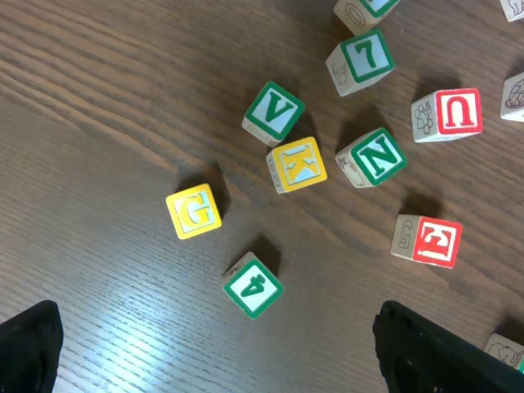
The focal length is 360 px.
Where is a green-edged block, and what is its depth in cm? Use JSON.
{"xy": [252, 288], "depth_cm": 23.2}
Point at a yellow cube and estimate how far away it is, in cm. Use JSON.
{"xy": [192, 206], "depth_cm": 23.3}
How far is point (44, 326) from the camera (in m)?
0.088
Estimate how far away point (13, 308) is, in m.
0.261
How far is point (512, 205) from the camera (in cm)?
26.3
